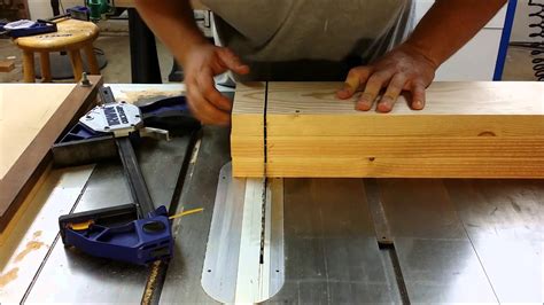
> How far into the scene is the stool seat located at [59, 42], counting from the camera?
2.99 metres
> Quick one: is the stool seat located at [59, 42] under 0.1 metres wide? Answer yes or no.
no
